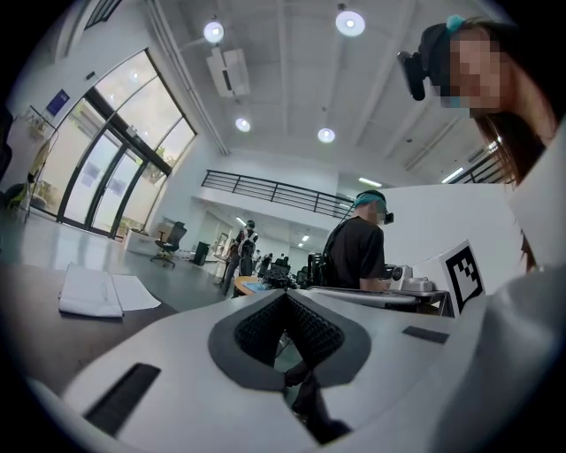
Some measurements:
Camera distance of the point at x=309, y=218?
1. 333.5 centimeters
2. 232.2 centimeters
1
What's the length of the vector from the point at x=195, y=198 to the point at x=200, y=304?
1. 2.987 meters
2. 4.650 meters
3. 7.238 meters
1
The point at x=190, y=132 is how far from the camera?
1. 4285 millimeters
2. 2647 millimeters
2
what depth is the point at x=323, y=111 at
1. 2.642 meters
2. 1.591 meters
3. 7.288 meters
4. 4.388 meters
1
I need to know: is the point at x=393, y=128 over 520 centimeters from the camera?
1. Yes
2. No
2
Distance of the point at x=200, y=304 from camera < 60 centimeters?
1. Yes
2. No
2
